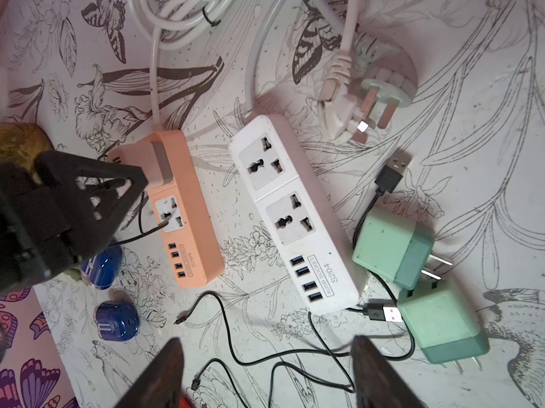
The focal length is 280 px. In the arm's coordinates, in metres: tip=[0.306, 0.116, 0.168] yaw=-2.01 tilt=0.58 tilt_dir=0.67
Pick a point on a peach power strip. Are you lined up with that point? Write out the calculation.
Peach power strip: at (161, 153)
Spot straight below the gripper: (362, 231)
Gap right in the image ≈ -0.193 m
Gap up in the image ≈ 0.045 m
Image right, in the arm's axes = (cos(yaw), sin(yaw)) = (cos(-2.01), sin(-2.01)) = (-0.425, -0.905)
Image up, in the arm's axes = (-sin(yaw), cos(yaw)) = (0.905, -0.425)
Move = gap right · image right + gap up · image up = -0.193 · (-0.425, -0.905) + 0.045 · (0.905, -0.425) = (0.123, 0.156) m
New position = tip + move = (0.306, 0.116) + (0.123, 0.156) = (0.429, 0.272) m
Distance to move = √(0.123² + 0.156²) = 0.199 m
Lined up (within 0.02 m)? 0.199 ≥ 0.02, so no
